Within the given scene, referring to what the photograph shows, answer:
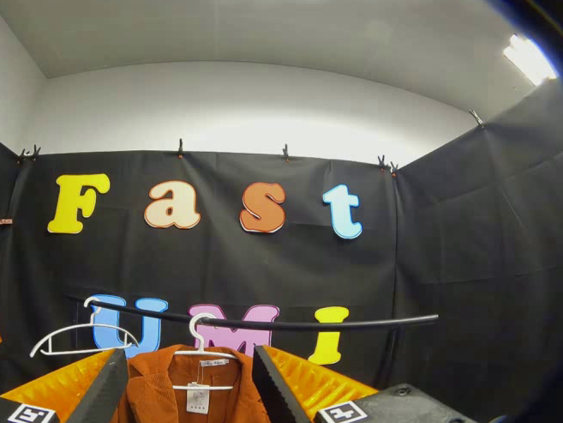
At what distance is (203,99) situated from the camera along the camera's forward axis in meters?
1.735

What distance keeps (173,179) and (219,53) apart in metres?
1.522

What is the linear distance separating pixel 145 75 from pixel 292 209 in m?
1.710

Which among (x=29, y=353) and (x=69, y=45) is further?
(x=69, y=45)

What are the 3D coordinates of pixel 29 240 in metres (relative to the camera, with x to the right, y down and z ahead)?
(-1.027, 0.134, 0.773)

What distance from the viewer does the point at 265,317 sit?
39.36 inches

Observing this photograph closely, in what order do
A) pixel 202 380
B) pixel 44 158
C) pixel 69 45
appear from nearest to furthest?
pixel 202 380, pixel 44 158, pixel 69 45

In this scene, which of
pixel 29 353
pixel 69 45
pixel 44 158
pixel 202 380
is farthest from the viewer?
pixel 69 45

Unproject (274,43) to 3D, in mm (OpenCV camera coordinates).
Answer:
(84, -1493, 1807)

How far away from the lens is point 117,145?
1.454 metres

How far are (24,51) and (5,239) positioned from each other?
194.1cm

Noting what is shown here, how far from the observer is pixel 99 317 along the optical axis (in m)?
0.808

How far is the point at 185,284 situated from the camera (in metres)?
0.959

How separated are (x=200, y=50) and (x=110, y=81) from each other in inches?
30.99

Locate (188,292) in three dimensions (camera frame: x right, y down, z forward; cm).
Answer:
(-33.7, 35.0, 95.3)

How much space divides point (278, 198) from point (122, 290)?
0.778 m

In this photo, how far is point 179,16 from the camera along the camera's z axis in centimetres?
138.5

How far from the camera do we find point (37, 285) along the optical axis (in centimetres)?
73.6

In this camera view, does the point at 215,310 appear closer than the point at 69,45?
Yes

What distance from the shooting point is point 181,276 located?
0.964 metres

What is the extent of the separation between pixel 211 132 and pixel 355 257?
1.186 metres

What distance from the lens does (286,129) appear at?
69.58 inches

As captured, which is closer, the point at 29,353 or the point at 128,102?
the point at 29,353
